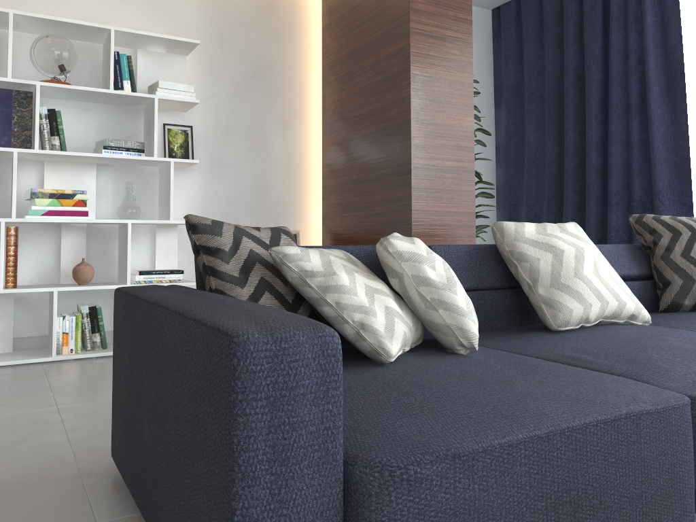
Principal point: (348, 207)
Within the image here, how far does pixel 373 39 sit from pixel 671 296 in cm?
215

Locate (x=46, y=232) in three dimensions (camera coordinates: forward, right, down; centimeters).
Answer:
(339, -170, 14)

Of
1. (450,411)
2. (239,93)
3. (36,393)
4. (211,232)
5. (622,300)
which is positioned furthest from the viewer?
(239,93)

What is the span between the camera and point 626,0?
13.1 ft

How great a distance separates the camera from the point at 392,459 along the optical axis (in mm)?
914

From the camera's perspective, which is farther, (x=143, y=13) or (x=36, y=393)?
(x=143, y=13)

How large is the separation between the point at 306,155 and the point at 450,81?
125cm

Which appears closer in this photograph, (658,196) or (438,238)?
(438,238)

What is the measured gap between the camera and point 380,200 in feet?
11.5

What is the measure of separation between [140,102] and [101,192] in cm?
58

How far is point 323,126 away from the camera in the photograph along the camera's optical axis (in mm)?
4162

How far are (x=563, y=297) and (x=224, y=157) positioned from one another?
255 centimetres

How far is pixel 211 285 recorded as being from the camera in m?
1.47

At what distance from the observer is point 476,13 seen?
16.3ft

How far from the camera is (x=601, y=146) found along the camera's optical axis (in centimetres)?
413

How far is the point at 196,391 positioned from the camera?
0.97 m

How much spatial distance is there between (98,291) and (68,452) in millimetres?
1858

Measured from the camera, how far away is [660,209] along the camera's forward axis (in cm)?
372

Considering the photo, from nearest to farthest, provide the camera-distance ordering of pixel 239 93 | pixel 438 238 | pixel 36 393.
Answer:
pixel 36 393
pixel 438 238
pixel 239 93

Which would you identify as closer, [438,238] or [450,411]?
[450,411]

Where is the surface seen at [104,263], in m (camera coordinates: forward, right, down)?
(3.54, -1.44, 0.33)

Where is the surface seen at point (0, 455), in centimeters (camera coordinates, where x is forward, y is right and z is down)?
(176, -102, 73)

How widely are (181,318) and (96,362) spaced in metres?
2.36
